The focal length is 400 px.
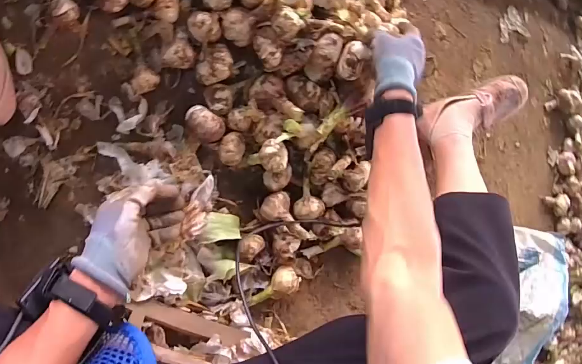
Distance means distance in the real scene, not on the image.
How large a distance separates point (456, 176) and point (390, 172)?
0.236 meters

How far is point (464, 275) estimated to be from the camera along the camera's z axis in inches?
15.69

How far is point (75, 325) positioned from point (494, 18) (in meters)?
0.971

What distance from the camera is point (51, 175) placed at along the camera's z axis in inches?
20.87

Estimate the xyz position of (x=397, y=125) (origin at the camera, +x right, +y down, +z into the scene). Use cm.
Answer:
(11.8, -5.9, 41.6)

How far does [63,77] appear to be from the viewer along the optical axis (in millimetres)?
516

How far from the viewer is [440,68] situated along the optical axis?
0.743 meters

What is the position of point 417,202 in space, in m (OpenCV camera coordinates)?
(0.125, 0.020, 0.373)

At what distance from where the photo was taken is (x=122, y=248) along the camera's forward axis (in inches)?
13.61

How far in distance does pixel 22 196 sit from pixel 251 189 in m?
0.376

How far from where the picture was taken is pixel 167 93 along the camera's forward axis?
57.9cm

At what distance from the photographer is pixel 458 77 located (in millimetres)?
768

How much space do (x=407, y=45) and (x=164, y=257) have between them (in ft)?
1.502

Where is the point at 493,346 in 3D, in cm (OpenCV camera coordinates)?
(22.7, 17.2, 35.9)

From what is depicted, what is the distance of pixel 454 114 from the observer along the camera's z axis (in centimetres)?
64.4

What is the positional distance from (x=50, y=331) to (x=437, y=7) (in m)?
0.835

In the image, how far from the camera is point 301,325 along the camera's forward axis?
680 millimetres
